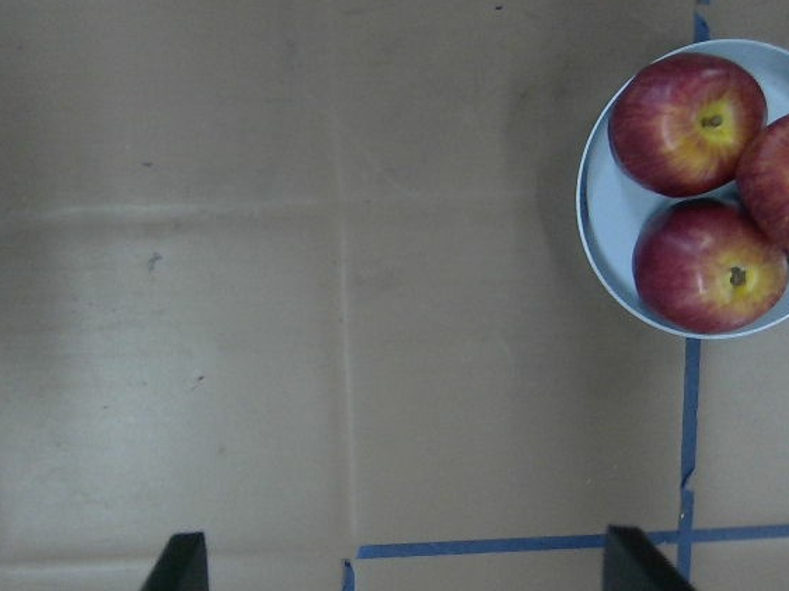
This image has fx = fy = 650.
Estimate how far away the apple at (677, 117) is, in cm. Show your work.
Physical size ≈ 7.0 cm
Edges: (625, 86), (740, 154)
Apparent size = √((740 − 625)² + (154 − 86)²) = 134 px
Distance = focal length × physical size ÷ apparent size = 650 × 7.0 ÷ 134 = 34.0 cm
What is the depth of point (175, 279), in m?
0.42
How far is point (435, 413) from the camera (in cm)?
43.5
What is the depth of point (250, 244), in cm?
41.6
